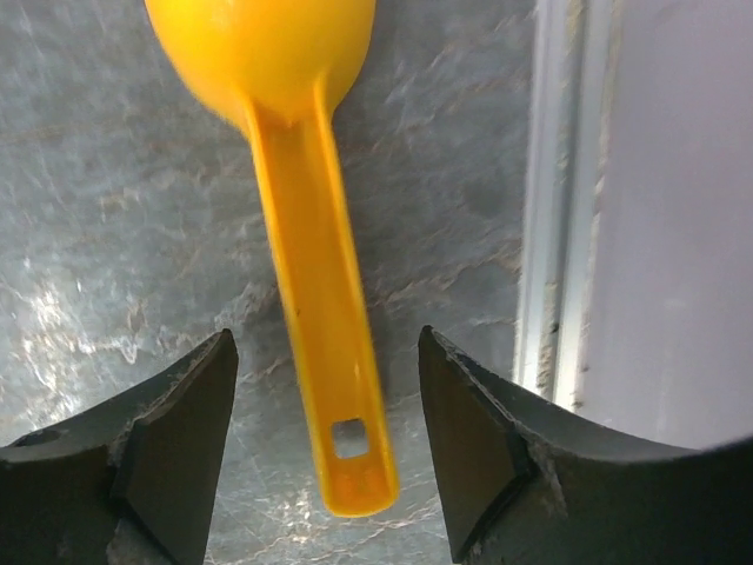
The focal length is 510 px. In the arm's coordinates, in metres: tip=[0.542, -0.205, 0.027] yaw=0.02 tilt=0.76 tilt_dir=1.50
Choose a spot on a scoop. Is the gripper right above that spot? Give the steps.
Scoop: pixel (266, 58)
Spot straight below the gripper: (326, 341)
Error right in the picture ≈ -0.016 m
Error up in the picture ≈ 0.074 m
Picture right, in the arm's axes = (cos(yaw), sin(yaw)) = (cos(0.02), sin(0.02)) = (1.000, 0.020)
Picture up, in the arm's axes = (-sin(yaw), cos(yaw)) = (-0.020, 1.000)
Move = error right × picture right + error up × picture up = -0.016 × (1.000, 0.020) + 0.074 × (-0.020, 1.000) = (-0.017, 0.074) m
Goal = tip + move = (0.542, -0.205) + (-0.017, 0.074) = (0.525, -0.131) m
Distance to move = √((-0.017)² + 0.074²) = 0.076 m
Lined up (within 0.02 m)? 0.076 ≥ 0.02, so no
